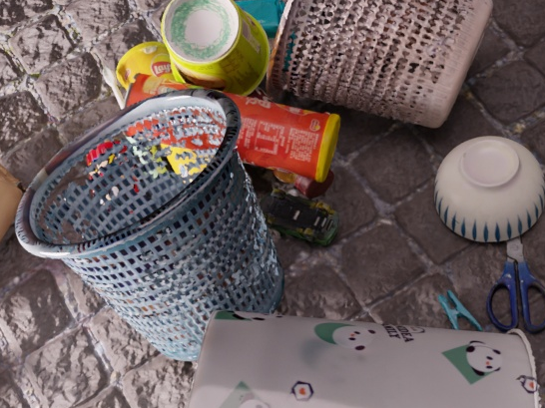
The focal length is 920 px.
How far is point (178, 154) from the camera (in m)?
0.996
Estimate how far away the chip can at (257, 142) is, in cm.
94.3
